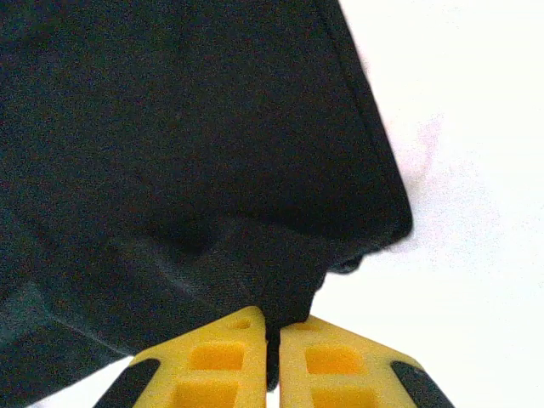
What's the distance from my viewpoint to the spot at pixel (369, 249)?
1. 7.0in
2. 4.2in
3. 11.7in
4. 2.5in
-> 1
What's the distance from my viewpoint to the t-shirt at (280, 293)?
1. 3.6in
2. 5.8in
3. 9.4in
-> 1
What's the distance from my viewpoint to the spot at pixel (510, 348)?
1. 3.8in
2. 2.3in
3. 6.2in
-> 3
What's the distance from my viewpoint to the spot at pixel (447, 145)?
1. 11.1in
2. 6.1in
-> 2
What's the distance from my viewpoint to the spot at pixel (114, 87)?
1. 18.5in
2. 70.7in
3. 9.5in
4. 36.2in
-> 3
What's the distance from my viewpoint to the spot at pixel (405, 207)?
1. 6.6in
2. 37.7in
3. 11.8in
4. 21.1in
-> 1
